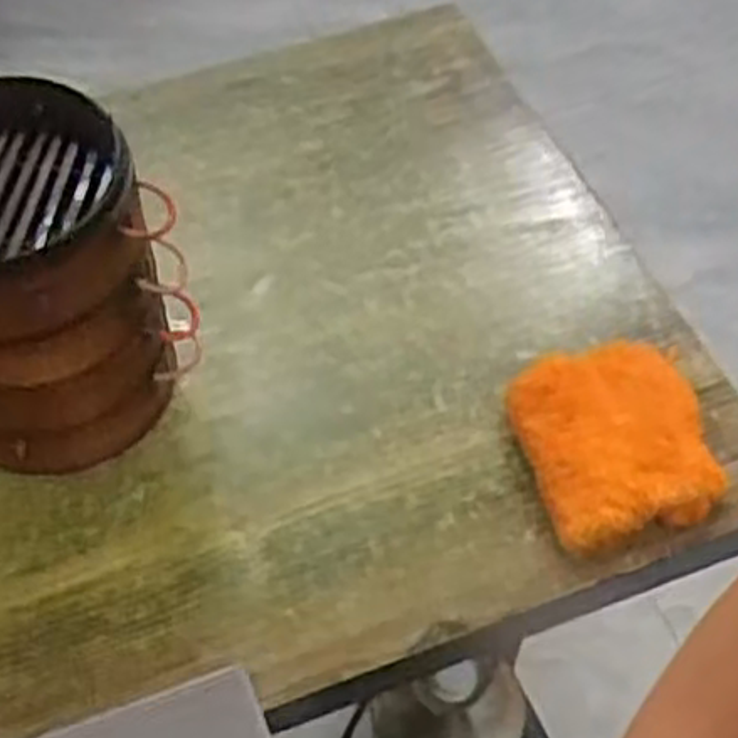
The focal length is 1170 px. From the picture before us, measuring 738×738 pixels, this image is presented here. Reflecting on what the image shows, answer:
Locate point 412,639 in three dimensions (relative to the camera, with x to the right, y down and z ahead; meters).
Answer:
(0.028, 0.175, 0.749)

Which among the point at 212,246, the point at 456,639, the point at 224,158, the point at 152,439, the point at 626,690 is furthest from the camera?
the point at 626,690

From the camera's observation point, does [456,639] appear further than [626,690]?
No

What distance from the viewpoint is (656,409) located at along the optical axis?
85.3 cm

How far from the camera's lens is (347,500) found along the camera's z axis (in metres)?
0.815

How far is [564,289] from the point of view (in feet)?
3.079

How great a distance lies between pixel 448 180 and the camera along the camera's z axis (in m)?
1.031

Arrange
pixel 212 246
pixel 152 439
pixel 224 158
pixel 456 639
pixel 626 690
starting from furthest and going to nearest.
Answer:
pixel 626 690 → pixel 224 158 → pixel 212 246 → pixel 152 439 → pixel 456 639

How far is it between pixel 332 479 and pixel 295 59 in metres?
0.449

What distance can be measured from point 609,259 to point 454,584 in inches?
12.62

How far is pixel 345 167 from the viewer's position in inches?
41.49

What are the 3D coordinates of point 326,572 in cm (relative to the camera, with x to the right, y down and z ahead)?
(-2.8, 13.6, 77.4)

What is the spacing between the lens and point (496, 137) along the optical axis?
3.493ft

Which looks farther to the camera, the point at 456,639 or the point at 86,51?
the point at 86,51

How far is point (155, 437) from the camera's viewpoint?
84.9 cm

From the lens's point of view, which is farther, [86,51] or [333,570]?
[86,51]

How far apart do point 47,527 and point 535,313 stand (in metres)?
0.403

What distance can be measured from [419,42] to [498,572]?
0.582 meters

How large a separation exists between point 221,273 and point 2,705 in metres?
0.377

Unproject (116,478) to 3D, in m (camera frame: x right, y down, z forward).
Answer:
(-0.179, 0.078, 0.826)

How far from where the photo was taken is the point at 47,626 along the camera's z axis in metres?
0.752

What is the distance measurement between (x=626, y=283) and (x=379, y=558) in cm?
31.5

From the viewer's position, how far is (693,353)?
2.992ft
